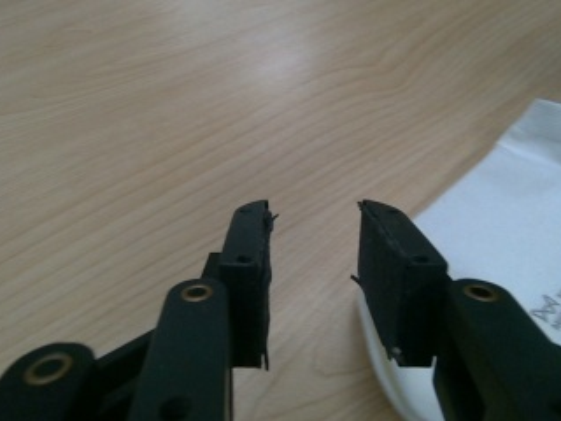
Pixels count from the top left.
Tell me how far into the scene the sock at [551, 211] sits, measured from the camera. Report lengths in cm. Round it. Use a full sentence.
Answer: Measured from the camera, the sock at [551, 211] is 18 cm away.
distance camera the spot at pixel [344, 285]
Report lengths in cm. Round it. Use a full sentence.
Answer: The spot at pixel [344, 285] lies at roughly 16 cm from the camera.
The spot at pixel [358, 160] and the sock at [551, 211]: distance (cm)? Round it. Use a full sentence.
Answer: The 3D distance between the spot at pixel [358, 160] and the sock at [551, 211] comes to 9 cm.
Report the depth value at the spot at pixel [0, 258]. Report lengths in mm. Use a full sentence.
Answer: The spot at pixel [0, 258] is at a depth of 175 mm.
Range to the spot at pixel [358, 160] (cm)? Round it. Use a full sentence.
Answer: From where the picture was taken, the spot at pixel [358, 160] is about 20 cm away.
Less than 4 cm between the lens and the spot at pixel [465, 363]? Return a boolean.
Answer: false
